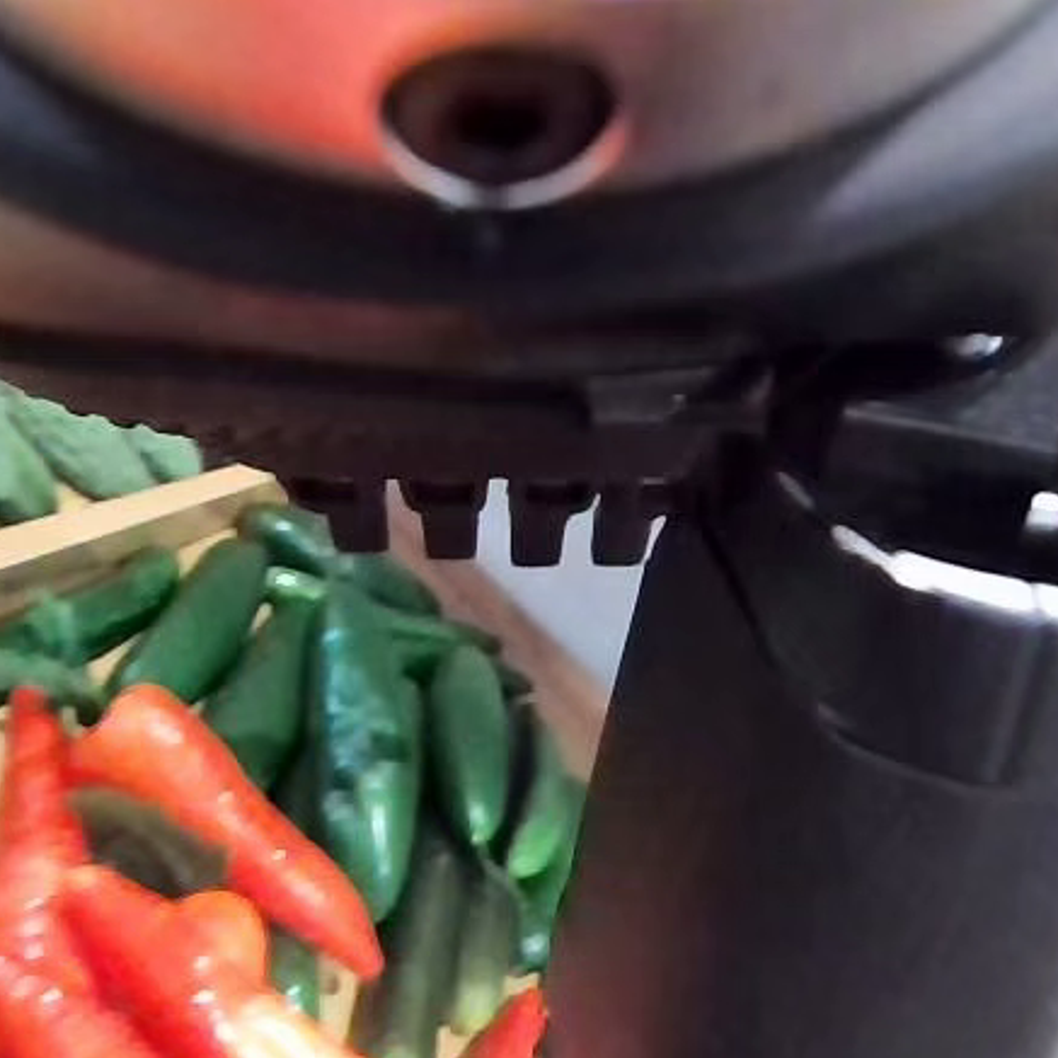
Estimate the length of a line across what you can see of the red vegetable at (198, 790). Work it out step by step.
Real size ≈ 11.9 cm
Edge pixels: (101, 721), (367, 911)
Size in pixels = √((367 − 101)² + (911 − 721)²) = 327 px
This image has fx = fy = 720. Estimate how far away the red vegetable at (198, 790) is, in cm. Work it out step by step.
Distance = focal length × real size ÷ size in pixels = 720 × 11.9 ÷ 327 = 26.2 cm
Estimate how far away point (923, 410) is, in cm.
5.5
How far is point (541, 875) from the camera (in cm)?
38.1
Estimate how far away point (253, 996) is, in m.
0.22
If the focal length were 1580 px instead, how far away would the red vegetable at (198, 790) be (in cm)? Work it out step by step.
Distance = focal length × real size ÷ size in pixels = 1580 × 11.9 ÷ 327 = 57.5 cm
